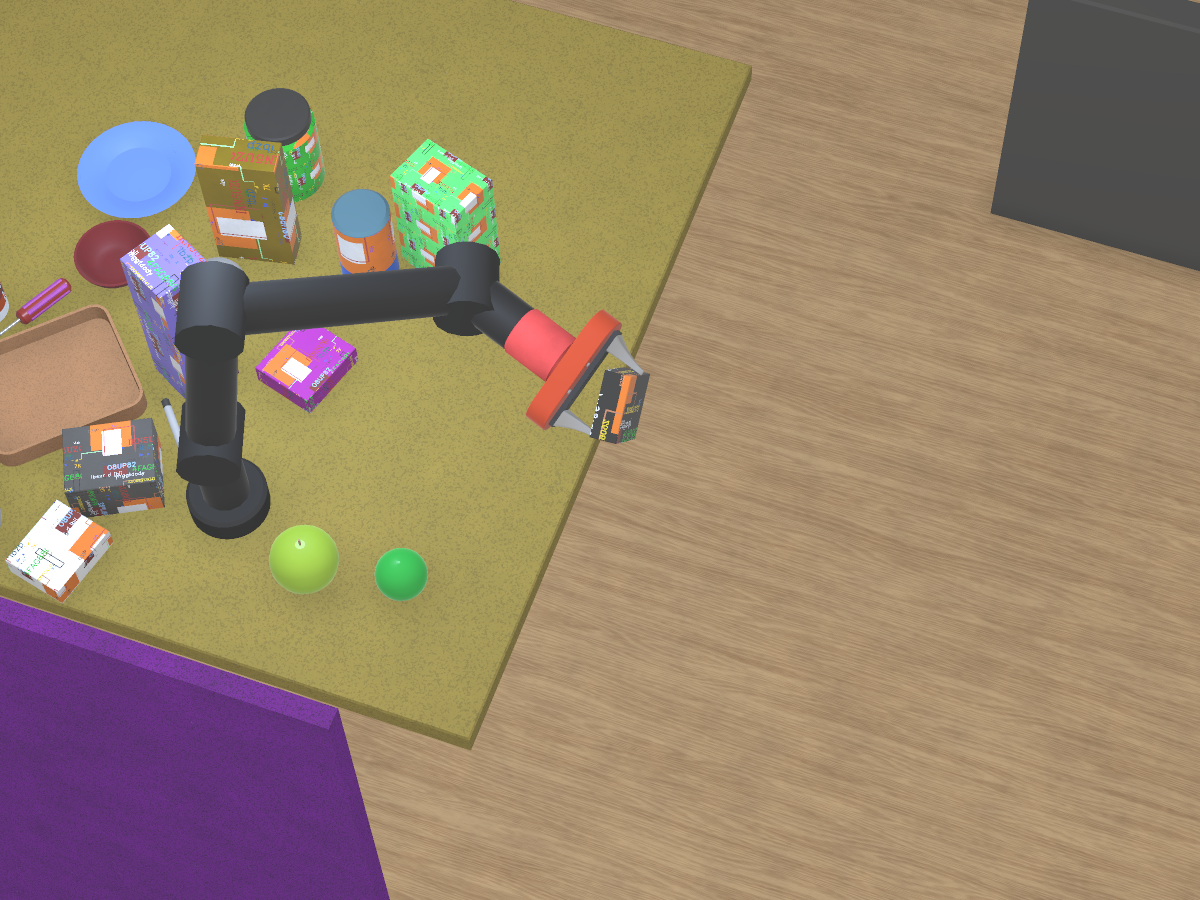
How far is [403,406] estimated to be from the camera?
294.4 cm

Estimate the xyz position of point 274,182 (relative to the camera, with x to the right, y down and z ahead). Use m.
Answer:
(-0.358, -0.295, 2.902)

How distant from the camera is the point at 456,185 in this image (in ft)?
9.486

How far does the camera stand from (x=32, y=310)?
9.836ft

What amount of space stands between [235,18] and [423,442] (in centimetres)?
65.3

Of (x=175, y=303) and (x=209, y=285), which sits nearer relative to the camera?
(x=209, y=285)

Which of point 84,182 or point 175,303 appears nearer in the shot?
point 175,303

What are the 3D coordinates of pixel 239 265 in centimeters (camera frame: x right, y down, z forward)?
(-41.6, -21.3, 304.4)

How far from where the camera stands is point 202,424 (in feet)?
8.815

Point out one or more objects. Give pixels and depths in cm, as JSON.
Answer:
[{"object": "jar", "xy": [294, 135], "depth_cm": 298.2}, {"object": "plate", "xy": [136, 169], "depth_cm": 311.1}]

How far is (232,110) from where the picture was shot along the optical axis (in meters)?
3.156

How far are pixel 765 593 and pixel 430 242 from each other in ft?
3.147

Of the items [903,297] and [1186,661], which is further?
[903,297]

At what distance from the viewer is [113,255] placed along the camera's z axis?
3.051 metres

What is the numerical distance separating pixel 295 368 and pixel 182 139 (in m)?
0.363

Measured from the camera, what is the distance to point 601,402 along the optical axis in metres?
2.661

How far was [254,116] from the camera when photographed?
117.91 inches

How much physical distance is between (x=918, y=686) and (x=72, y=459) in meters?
1.309
